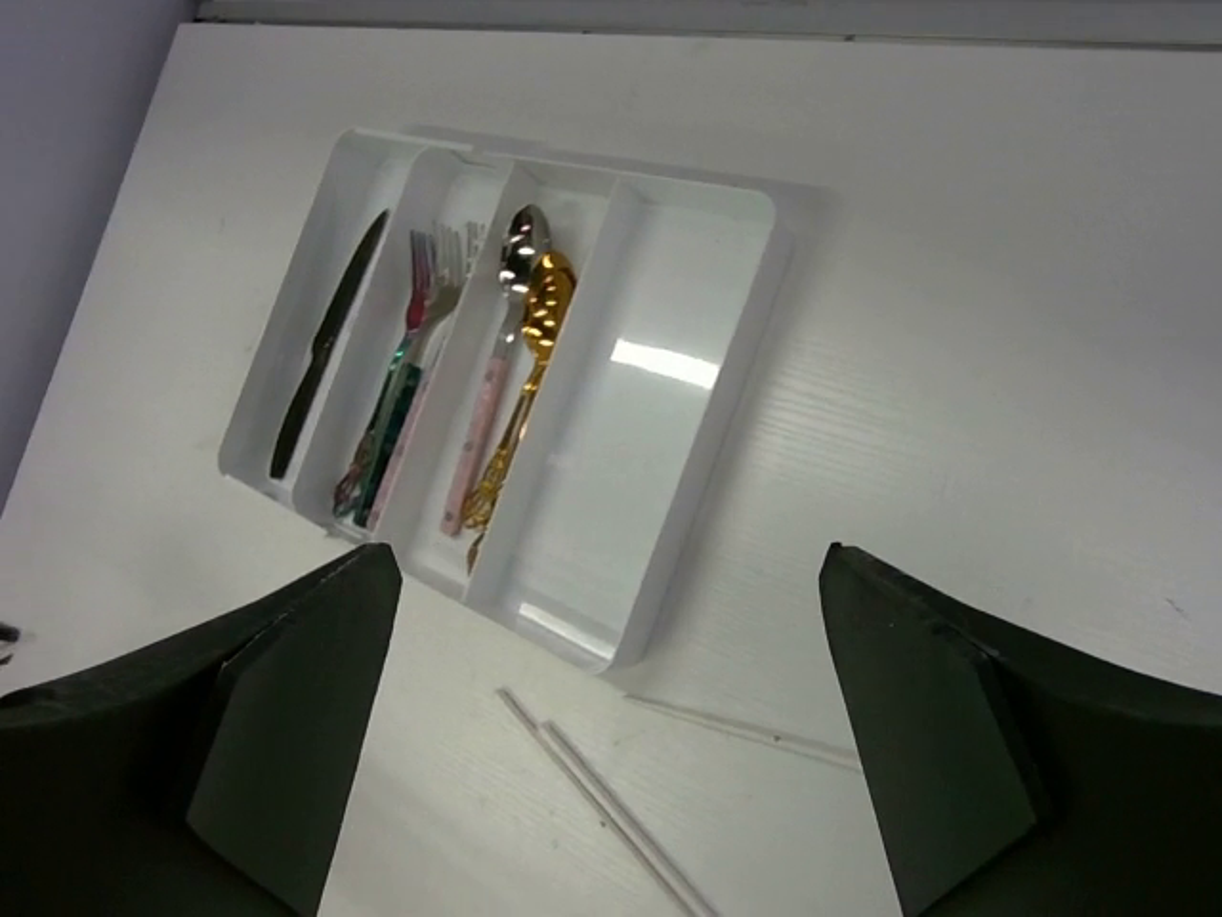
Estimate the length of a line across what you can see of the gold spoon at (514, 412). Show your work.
True size ≈ 19.8 cm
Endpoints: (468, 569), (561, 254)
Size in the image = sqrt((561 - 468)^2 + (569 - 254)^2) = 328 px
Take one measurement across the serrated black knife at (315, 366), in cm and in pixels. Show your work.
True size ≈ 20.6 cm
Endpoints: (271, 475), (375, 220)
Size in the image = sqrt((375 - 271)^2 + (475 - 220)^2) = 275 px
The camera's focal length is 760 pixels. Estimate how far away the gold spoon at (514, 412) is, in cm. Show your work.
Distance = focal length * true size / size in the image = 760 * 19.8 / 328 = 45.9 cm
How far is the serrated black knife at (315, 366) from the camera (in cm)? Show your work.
Distance = focal length * true size / size in the image = 760 * 20.6 / 275 = 56.9 cm
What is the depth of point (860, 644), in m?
0.125
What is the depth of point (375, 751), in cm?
48.1
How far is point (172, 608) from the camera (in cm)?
59.9
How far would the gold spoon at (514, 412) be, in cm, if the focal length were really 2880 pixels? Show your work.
Distance = focal length * true size / size in the image = 2880 * 19.8 / 328 = 173.9 cm
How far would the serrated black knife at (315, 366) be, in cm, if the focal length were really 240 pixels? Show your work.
Distance = focal length * true size / size in the image = 240 * 20.6 / 275 = 18.0 cm
